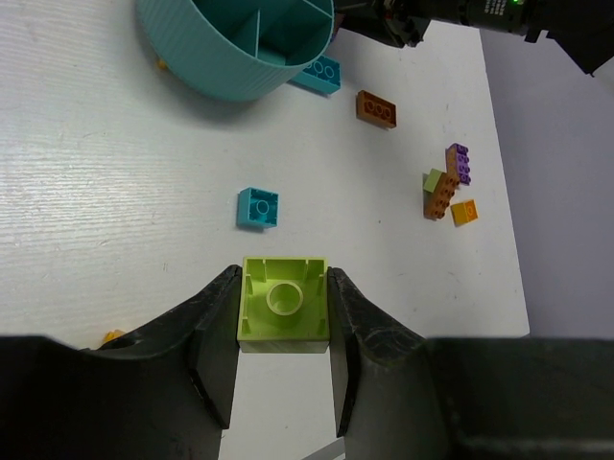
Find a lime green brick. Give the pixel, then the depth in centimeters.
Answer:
(284, 309), 14.4 centimeters

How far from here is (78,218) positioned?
274 mm

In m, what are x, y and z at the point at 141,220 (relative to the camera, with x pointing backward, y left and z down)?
(-0.301, 0.127, -0.010)

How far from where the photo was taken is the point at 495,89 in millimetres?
759

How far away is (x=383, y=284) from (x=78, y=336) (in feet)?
1.078

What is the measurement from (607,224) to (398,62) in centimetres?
45.7

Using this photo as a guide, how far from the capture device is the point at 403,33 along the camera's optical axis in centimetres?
39.2

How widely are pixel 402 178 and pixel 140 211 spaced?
0.347m

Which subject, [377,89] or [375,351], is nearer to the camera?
[375,351]

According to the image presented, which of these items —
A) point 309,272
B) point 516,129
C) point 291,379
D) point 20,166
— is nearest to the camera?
point 309,272

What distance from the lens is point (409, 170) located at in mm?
526

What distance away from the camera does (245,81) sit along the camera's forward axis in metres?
0.300

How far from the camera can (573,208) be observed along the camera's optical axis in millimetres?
671

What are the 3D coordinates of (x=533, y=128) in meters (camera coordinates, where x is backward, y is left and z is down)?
(-0.711, -0.446, -0.200)

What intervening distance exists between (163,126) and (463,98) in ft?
1.766

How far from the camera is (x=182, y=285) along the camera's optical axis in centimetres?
31.5

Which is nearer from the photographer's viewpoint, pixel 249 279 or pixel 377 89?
pixel 249 279

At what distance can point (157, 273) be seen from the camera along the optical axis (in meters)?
0.304
